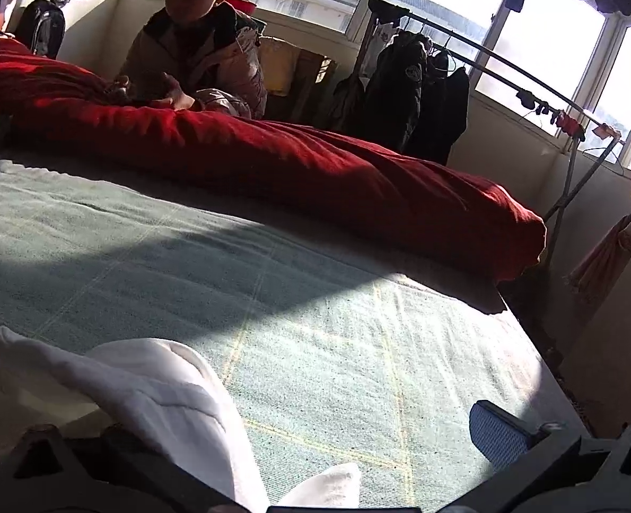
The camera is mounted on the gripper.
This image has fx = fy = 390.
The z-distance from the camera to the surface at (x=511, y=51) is 2.13 meters.
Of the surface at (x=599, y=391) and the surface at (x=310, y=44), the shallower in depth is the surface at (x=599, y=391).
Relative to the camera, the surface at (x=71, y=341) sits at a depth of 0.27 meters.
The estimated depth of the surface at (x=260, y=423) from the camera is 0.27 meters.
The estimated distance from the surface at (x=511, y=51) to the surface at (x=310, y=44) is 1.31 meters.
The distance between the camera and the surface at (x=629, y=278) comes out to 1.31 meters.
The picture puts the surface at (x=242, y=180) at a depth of 0.66 meters.
